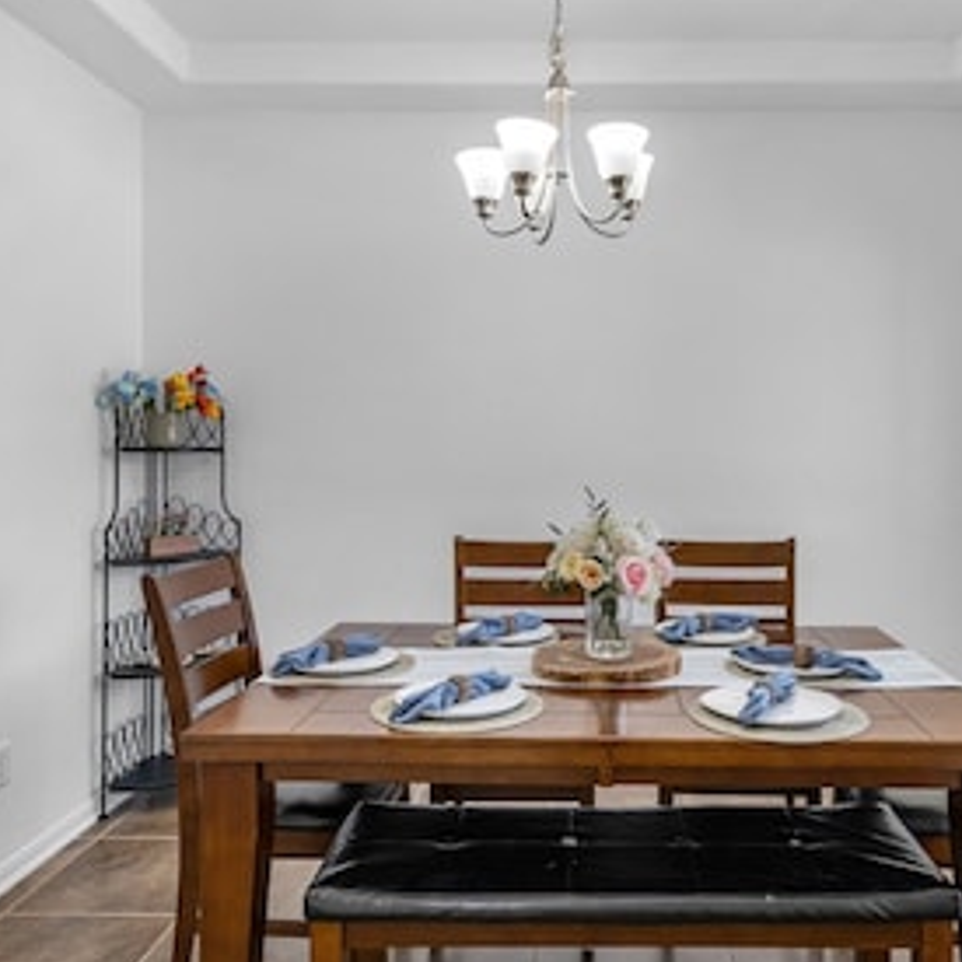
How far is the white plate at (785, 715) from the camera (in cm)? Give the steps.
Opposite edges: (696, 705), (845, 706)
Actual size ≈ 26.6 cm
Size in pixels = √((845 - 696)² + (706 - 705)²) = 149 px
Focal length ≈ 1090 px
Depth = focal length · actual size / size in pixels = 1090 · 26.6 / 149 = 194.6 cm
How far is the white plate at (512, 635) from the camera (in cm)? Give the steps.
Opposite edges: (456, 633), (554, 635)
Actual size ≈ 24.0 cm
Size in pixels = √((554 - 456)² + (635 - 633)²) = 98 px
Depth = focal length · actual size / size in pixels = 1090 · 24.0 / 98 = 266.9 cm
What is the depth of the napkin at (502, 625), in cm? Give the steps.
Opposite edges: (455, 636), (547, 624)
Actual size ≈ 23.2 cm
Size in pixels = √((547 - 455)² + (636 - 624)²) = 93 px
Depth = focal length · actual size / size in pixels = 1090 · 23.2 / 93 = 271.9 cm
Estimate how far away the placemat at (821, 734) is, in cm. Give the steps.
Opposite edges: (690, 720), (870, 723)
Actual size ≈ 31.1 cm
Size in pixels = √((870 - 690)² + (723 - 720)²) = 180 px
Depth = focal length · actual size / size in pixels = 1090 · 31.1 / 180 = 188.3 cm
